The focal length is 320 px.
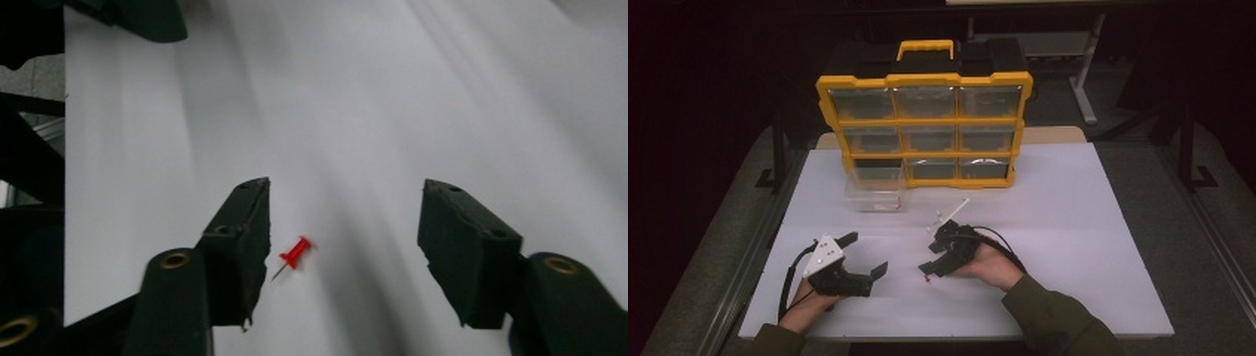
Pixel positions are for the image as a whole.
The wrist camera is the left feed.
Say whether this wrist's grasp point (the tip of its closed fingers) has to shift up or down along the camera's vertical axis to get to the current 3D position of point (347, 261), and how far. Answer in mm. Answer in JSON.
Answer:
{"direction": "down", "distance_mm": 29}

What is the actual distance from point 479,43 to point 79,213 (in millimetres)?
231

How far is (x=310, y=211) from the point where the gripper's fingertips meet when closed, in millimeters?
38

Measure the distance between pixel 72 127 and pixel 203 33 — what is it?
0.330 ft

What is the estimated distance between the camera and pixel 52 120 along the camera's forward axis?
1048 millimetres

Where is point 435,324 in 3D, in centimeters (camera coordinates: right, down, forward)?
(4.6, 5.5, 12.0)

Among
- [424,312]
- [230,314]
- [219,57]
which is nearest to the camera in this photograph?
[230,314]

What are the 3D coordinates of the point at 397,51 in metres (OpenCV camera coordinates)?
(0.046, -0.069, 0.176)

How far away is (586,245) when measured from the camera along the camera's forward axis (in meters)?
0.122

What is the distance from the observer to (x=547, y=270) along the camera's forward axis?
6.2 cm

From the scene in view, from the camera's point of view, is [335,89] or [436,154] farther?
[335,89]

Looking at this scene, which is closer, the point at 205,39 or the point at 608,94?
the point at 608,94

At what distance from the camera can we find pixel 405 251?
13.3cm

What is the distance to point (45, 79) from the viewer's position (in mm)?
1185

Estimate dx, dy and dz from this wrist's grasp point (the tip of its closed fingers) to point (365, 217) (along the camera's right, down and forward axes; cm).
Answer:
(1.4, 1.1, 3.0)

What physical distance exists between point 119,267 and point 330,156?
0.379 feet

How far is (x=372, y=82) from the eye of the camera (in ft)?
0.560

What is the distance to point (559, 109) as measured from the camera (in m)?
0.146

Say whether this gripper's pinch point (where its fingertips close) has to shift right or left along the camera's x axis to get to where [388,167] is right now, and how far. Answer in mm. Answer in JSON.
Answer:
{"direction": "right", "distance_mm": 26}

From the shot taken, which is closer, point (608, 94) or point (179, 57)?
point (608, 94)

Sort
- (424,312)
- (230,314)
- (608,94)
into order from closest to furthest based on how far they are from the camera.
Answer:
(230,314) < (424,312) < (608,94)

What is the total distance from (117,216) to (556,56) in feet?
0.772

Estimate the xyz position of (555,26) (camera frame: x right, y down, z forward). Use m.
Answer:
(0.124, -0.078, 0.164)

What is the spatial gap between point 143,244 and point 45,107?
117.6 cm

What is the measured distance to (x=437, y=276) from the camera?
3.38 inches

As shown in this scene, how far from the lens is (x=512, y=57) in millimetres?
161

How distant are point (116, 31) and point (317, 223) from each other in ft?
0.683
